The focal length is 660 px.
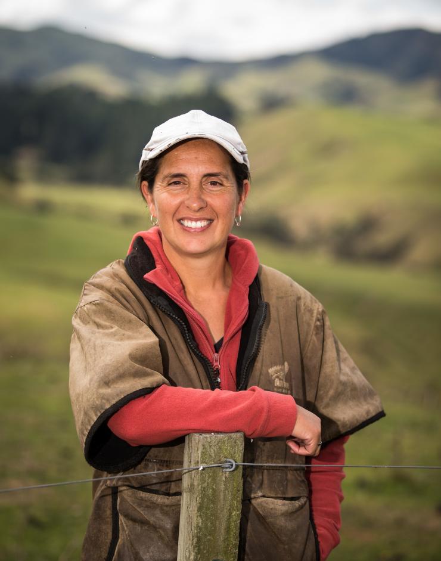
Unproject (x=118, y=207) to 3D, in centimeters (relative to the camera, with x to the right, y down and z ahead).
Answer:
(-778, -561, 5025)

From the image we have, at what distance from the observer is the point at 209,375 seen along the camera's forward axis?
2.46 m

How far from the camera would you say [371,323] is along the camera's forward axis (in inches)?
1164

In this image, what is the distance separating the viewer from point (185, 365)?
2469 mm

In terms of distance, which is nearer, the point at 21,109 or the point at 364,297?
the point at 364,297

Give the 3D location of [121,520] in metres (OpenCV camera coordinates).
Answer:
(-0.36, 0.87, 2.38)

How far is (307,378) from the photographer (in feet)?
9.02

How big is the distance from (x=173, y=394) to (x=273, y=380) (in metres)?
0.55

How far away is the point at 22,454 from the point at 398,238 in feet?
139

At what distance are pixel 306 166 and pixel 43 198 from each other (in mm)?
35022

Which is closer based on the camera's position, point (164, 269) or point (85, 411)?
point (85, 411)

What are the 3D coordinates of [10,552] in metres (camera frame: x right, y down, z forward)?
(-2.31, 2.99, 7.23)

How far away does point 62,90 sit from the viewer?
7619 cm

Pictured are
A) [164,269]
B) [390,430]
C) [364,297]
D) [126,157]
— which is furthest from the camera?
[126,157]

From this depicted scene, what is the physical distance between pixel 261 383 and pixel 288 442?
0.25 meters

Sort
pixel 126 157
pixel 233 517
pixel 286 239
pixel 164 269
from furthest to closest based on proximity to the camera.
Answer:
1. pixel 126 157
2. pixel 286 239
3. pixel 164 269
4. pixel 233 517

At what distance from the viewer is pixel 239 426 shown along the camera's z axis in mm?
2115

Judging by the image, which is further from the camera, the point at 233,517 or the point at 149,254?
the point at 149,254

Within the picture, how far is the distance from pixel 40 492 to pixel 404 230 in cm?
4489

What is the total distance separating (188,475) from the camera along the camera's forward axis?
2.09m

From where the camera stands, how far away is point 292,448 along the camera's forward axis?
2.42 meters

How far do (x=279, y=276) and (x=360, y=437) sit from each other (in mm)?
11985

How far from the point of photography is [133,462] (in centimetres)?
235
